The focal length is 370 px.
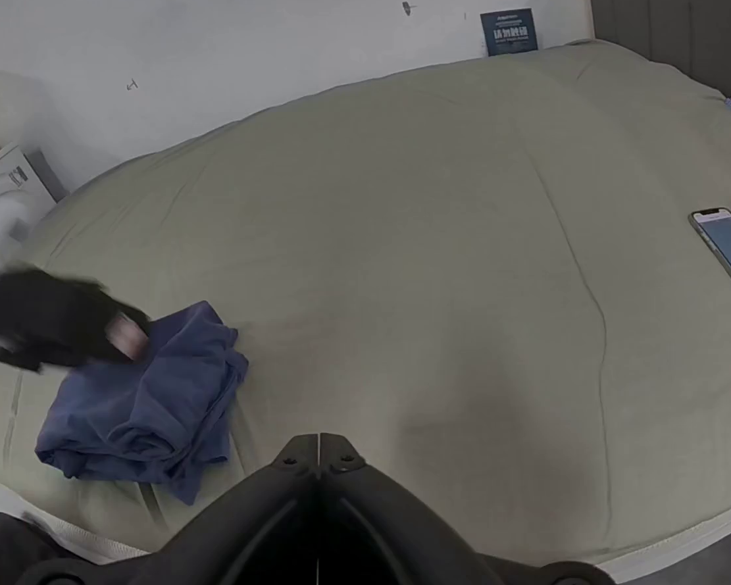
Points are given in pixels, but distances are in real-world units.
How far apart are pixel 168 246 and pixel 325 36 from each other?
0.861 metres

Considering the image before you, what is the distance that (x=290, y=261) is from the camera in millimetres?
431

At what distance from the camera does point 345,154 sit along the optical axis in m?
0.606

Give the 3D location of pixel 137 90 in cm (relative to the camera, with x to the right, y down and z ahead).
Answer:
(-80.4, -73.3, 104.0)

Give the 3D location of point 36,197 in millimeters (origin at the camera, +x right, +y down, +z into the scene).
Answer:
(-1352, -394, 1101)

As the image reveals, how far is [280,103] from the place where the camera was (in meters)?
1.118

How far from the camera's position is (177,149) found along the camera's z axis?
39.43 inches

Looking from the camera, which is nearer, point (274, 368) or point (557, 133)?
point (274, 368)

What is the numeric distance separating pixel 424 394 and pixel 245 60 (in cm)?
118.1

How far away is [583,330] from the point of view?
281 mm

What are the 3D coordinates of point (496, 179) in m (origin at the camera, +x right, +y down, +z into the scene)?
(0.170, -0.141, 0.447)

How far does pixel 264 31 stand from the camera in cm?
95.0

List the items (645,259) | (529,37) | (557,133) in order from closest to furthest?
1. (645,259)
2. (557,133)
3. (529,37)

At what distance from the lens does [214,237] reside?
0.522 m

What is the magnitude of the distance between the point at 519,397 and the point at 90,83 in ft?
5.253

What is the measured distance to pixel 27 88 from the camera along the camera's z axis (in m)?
0.943

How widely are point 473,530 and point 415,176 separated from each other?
42.8 cm

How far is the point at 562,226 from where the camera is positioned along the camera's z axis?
36.8 centimetres

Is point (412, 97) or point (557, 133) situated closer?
point (557, 133)

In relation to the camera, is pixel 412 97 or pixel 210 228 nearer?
pixel 210 228

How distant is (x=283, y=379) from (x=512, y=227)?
28.1cm

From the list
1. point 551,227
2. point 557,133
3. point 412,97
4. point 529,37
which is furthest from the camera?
point 529,37

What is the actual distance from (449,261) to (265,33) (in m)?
1.043
